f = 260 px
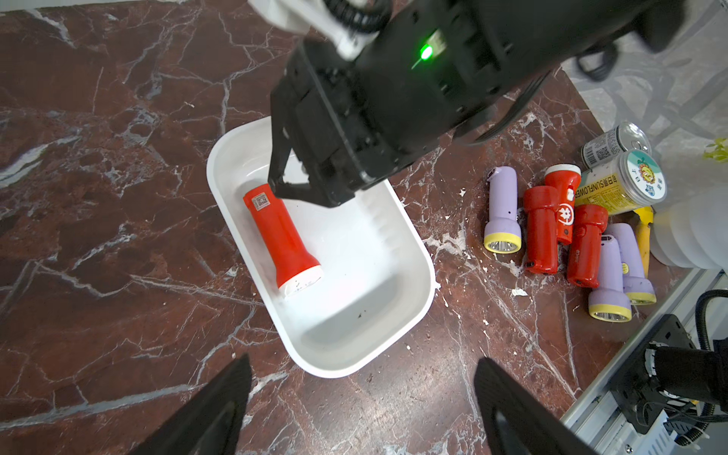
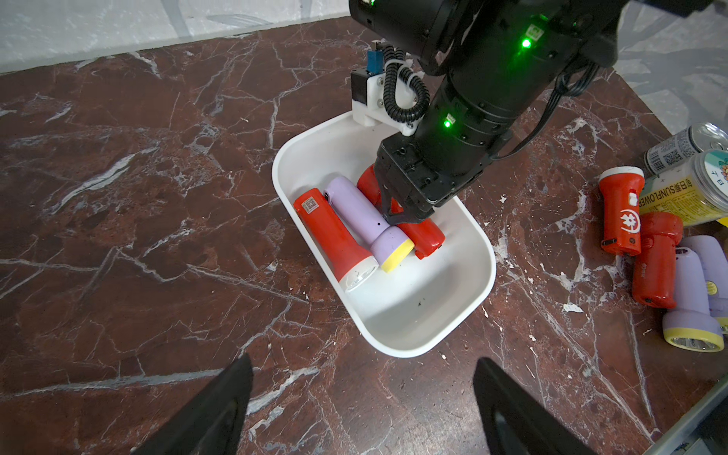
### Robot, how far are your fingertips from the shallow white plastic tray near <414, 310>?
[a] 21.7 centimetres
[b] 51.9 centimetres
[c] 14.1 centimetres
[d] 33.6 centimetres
[a] 21.7 centimetres

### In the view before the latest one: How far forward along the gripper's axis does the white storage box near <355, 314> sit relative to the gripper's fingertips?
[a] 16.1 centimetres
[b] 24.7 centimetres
[a] 16.1 centimetres

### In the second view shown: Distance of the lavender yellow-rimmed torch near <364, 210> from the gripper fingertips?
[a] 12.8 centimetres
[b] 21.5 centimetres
[b] 21.5 centimetres

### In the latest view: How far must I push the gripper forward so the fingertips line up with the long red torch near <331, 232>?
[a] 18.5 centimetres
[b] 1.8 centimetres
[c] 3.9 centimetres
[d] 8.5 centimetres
[a] 18.5 centimetres

